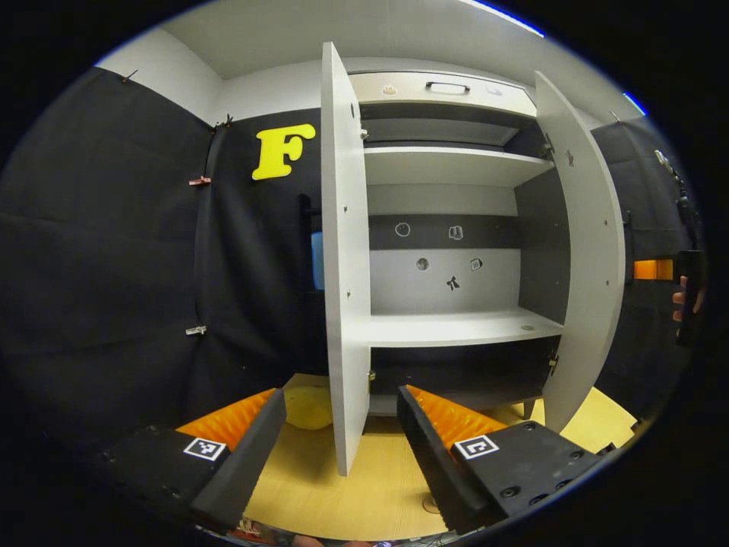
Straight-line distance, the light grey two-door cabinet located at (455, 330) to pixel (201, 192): one thousand one hundred sixty-one millimetres.
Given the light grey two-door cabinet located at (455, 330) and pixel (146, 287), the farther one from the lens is pixel (146, 287).
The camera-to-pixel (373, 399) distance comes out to five hundred twenty-six millimetres.
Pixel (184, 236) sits seven hundred ninety-seven millimetres from the camera.
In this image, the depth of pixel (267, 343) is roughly nine hundred sixty-six millimetres.
